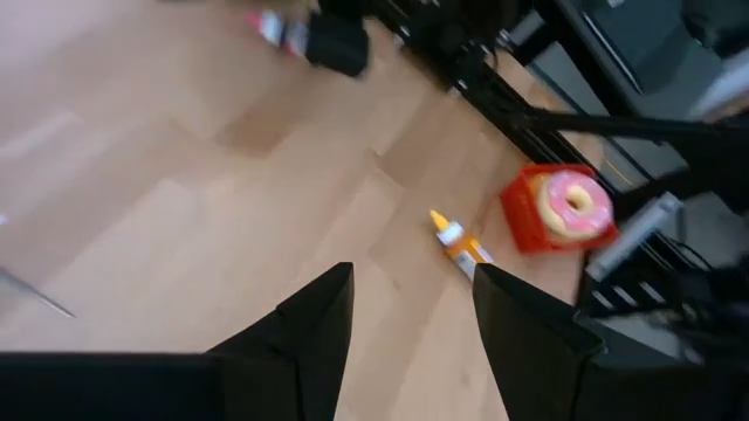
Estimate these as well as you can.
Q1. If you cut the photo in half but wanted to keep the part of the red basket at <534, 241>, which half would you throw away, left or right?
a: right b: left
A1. b: left

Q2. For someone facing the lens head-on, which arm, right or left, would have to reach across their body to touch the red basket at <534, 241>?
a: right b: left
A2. a: right

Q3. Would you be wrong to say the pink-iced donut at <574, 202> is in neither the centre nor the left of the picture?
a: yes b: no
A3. b: no

